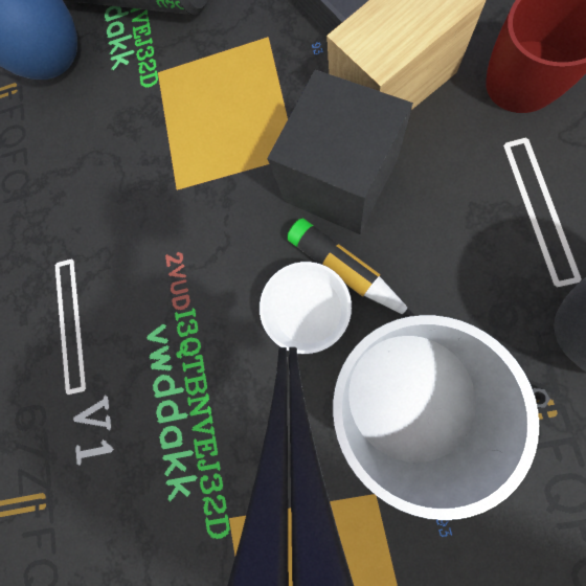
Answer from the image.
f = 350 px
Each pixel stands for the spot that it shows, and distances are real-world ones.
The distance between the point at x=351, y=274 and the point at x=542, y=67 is 14.5 cm.
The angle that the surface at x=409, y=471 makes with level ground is 85°.
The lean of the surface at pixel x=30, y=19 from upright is 27°.
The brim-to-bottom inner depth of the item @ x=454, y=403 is 4.8 cm.
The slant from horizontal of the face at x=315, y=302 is 0°.
